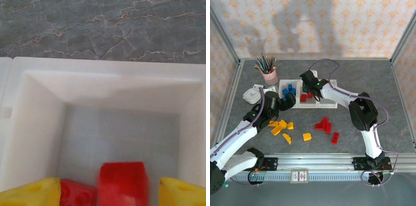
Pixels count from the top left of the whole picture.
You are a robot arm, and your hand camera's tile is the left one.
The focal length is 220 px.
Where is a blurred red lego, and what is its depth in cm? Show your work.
Location: (121, 197)
Endpoints: (97, 200), (148, 200)
Span in the image = 148 - 97 = 51 px
True span ~ 3.3 cm
Distance from the camera = focal length * true span / span in the image = 220 * 3.3 / 51 = 14.2 cm
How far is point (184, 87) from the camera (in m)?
0.12
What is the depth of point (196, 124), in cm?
12.2
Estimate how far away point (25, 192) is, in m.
0.08
